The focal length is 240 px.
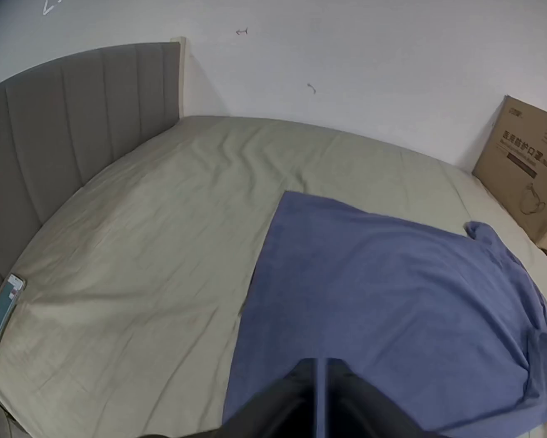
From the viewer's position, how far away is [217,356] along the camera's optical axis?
0.741 feet

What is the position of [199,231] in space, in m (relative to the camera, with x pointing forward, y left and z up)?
(0.387, 0.124, -0.017)

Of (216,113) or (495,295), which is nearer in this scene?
(495,295)

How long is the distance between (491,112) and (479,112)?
0.260 feet

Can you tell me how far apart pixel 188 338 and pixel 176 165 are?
1.540 ft

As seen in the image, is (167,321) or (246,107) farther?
(246,107)

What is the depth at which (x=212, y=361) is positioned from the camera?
22.1cm

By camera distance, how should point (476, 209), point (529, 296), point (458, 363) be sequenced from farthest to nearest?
point (476, 209) > point (529, 296) > point (458, 363)

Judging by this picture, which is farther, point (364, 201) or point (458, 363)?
point (364, 201)

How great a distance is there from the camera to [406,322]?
26.2 centimetres

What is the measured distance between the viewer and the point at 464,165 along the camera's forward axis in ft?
3.149

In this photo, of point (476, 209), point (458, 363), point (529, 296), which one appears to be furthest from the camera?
point (476, 209)

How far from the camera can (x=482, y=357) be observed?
204 millimetres

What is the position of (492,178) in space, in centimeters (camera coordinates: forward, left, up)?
(78.7, -101.0, 25.0)

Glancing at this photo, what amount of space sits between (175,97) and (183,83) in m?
0.112

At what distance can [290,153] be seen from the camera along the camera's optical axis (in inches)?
26.81

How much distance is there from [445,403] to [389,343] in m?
0.109

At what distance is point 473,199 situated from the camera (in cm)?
64.1

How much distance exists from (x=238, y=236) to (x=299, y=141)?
1.694ft

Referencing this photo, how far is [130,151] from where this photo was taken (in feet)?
2.352

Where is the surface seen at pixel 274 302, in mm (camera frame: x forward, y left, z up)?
(285, 1, -104)

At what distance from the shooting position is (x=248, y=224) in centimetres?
40.9

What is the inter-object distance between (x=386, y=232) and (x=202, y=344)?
1.221 feet
